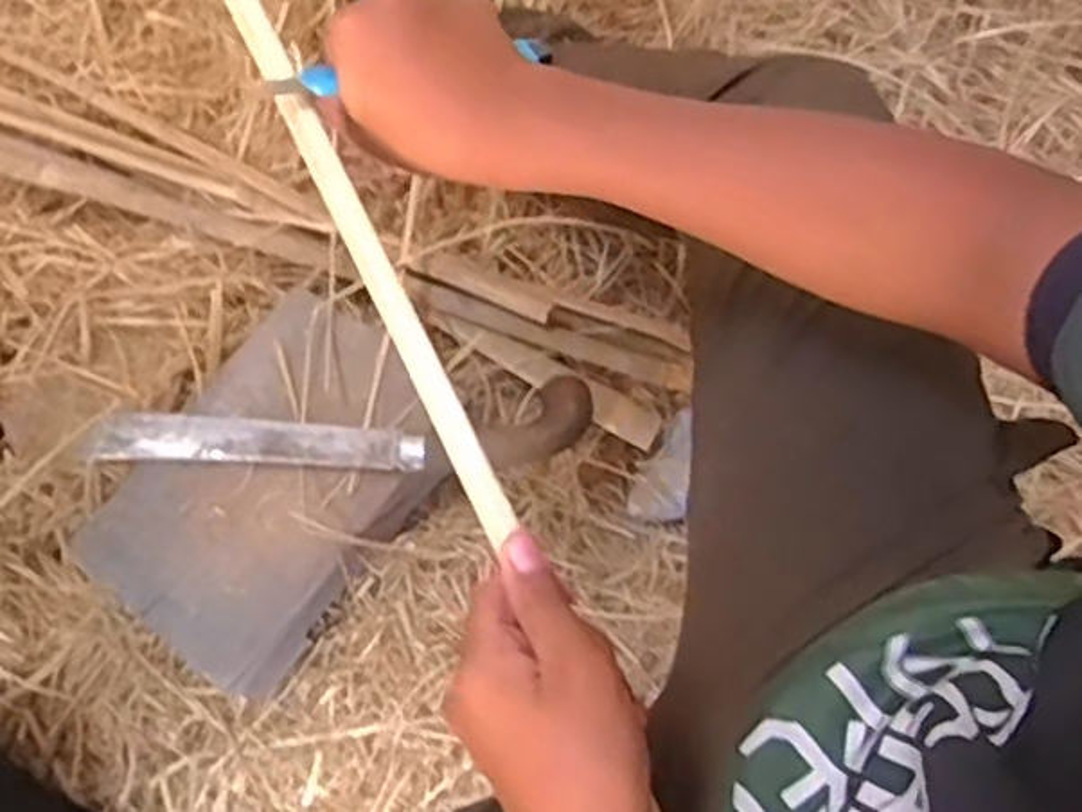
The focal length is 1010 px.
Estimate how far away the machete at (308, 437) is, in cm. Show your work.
Edges: (90, 456), (590, 417)
True span ≈ 37.8 cm
Span in pixels = √((590 - 90)² + (456 - 417)²) = 502 px
Depth = focal length · true span / span in pixels = 1010 · 37.8 / 502 = 76.1 cm
